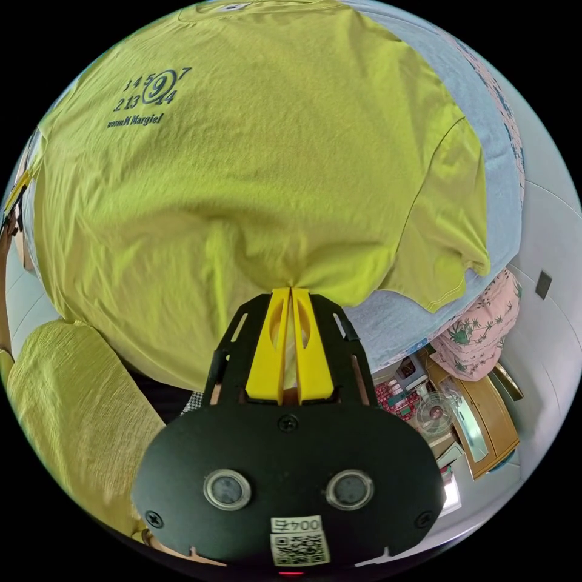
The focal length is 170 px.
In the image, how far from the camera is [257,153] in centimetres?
11.4

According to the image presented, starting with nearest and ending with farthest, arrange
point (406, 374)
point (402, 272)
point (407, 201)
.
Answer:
point (407, 201) < point (402, 272) < point (406, 374)

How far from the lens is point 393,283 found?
0.664 feet

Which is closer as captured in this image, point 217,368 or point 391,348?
point 217,368

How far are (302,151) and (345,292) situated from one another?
0.152 m

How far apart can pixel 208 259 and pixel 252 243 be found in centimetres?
4.9

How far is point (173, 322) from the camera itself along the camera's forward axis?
0.197m

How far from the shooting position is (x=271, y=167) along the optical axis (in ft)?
0.404

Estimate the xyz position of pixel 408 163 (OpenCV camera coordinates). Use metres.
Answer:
(0.125, -0.141, 0.122)

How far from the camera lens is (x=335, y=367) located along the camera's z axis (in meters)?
0.067

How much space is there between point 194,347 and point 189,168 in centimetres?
23.4

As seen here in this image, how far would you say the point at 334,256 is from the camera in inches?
6.86

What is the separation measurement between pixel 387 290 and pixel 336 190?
15.6 cm

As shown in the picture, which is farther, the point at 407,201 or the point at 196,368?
the point at 196,368

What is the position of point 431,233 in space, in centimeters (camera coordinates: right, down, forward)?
(18.1, -8.1, 16.7)

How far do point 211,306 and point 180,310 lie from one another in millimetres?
45

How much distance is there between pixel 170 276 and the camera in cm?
16.2

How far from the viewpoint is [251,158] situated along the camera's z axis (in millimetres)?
116

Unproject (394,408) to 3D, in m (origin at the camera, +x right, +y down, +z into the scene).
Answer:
(1.090, 1.200, 1.368)

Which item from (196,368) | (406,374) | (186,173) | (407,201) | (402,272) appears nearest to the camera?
(186,173)

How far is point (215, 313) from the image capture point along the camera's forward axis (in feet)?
0.644

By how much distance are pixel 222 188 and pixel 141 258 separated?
4.83 inches

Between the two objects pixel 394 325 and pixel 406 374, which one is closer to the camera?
pixel 394 325
